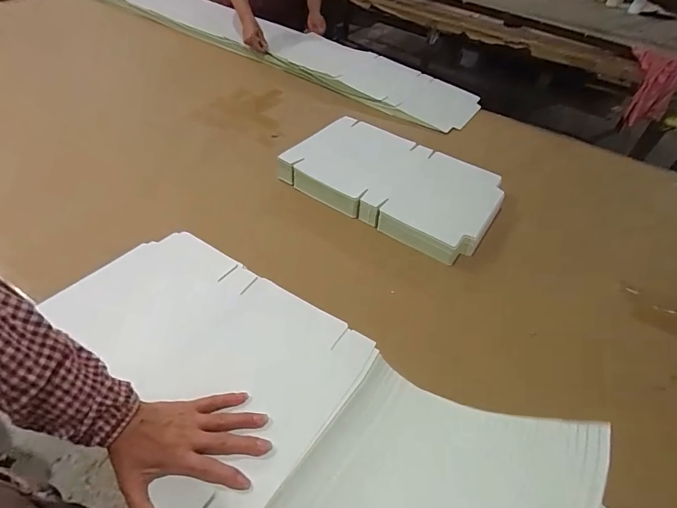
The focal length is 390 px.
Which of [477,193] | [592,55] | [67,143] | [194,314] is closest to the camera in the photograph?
[194,314]

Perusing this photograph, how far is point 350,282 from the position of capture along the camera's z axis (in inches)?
35.30

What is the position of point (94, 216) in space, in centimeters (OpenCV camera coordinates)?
(-96.6, -15.0, 153.8)

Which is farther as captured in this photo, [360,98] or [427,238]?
[360,98]

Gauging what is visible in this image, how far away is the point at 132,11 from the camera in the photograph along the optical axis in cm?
162.9

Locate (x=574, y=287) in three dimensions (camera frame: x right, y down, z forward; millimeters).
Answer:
(466, 67, 769)

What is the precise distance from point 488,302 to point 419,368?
0.20 m

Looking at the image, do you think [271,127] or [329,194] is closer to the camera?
[329,194]

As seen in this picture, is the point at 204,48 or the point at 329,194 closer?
the point at 329,194

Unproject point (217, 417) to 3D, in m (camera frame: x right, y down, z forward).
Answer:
(-0.141, 0.190, 0.454)

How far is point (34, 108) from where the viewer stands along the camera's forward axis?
1.38 metres

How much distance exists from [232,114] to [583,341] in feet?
3.58

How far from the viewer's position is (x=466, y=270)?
781 mm

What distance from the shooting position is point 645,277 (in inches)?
31.23

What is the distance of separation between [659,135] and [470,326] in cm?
193.6

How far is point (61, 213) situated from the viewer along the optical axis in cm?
151.2

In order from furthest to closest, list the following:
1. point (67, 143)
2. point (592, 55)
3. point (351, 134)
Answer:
point (592, 55) > point (67, 143) > point (351, 134)

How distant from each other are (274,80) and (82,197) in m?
0.87

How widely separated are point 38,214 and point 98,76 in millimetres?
578

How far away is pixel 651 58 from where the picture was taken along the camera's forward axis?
5.789 feet

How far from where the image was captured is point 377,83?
1526mm

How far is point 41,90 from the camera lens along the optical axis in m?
1.36

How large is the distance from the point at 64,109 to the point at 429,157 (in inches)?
51.17
